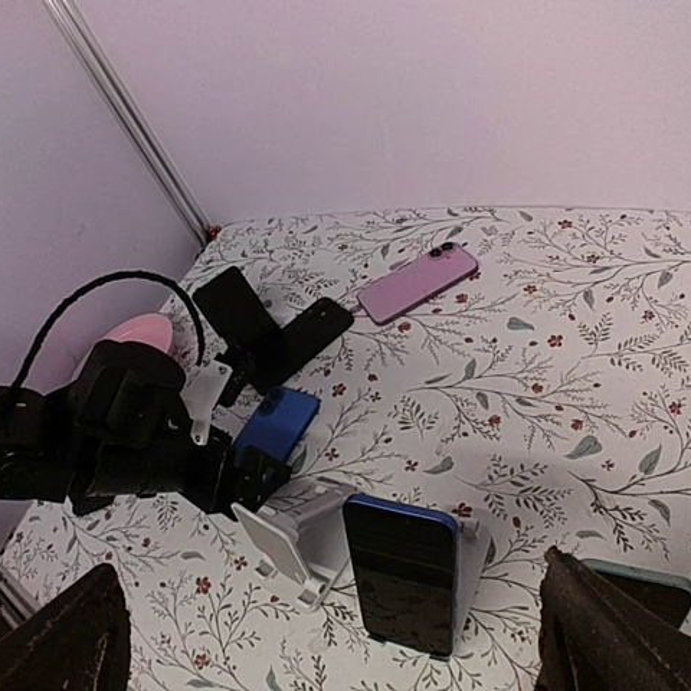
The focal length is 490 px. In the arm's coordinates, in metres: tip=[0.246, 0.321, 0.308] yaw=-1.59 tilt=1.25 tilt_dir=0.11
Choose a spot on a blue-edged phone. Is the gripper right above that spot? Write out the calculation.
Blue-edged phone: at (403, 546)
Going straight down, the gripper lands at: (485, 676)
Offset right in the image ≈ -0.023 m
Offset up in the image ≈ 0.074 m
Image right, in the arm's axes = (cos(yaw), sin(yaw)) = (cos(-1.59), sin(-1.59)) = (-0.019, -1.000)
Image up, in the arm's axes = (-sin(yaw), cos(yaw)) = (1.000, -0.019)
Move = offset right × image right + offset up × image up = -0.023 × (-0.019, -1.000) + 0.074 × (1.000, -0.019) = (0.074, 0.022) m
New position = tip + move = (0.246, 0.321) + (0.074, 0.022) = (0.320, 0.343) m
Distance to move = √(0.074² + 0.022²) = 0.077 m
Lined up (within 0.02 m)? 0.077 ≥ 0.02, so no
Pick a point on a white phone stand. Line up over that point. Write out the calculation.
White phone stand: at (282, 536)
Going straight down, the gripper lands at: (485, 676)
Offset right in the image ≈ -0.114 m
Offset up in the image ≈ 0.105 m
Image right, in the arm's axes = (cos(yaw), sin(yaw)) = (cos(-1.59), sin(-1.59)) = (-0.019, -1.000)
Image up, in the arm's axes = (-sin(yaw), cos(yaw)) = (1.000, -0.019)
Move = offset right × image right + offset up × image up = -0.114 × (-0.019, -1.000) + 0.105 × (1.000, -0.019) = (0.107, 0.112) m
New position = tip + move = (0.246, 0.321) + (0.107, 0.112) = (0.353, 0.433) m
Distance to move = √(0.107² + 0.112²) = 0.155 m
Lined up already (within 0.02 m)? 0.155 ≥ 0.02, so no
